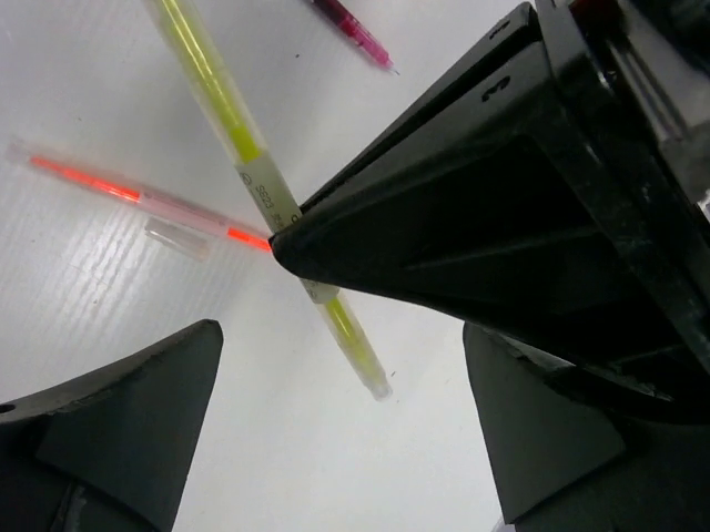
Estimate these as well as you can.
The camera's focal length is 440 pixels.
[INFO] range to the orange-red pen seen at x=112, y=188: 21.5 cm
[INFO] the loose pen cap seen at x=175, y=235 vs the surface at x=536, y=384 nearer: the surface at x=536, y=384
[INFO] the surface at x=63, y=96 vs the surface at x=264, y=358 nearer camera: the surface at x=63, y=96
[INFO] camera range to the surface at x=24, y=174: 19.6 cm
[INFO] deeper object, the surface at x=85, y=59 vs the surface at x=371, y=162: the surface at x=85, y=59
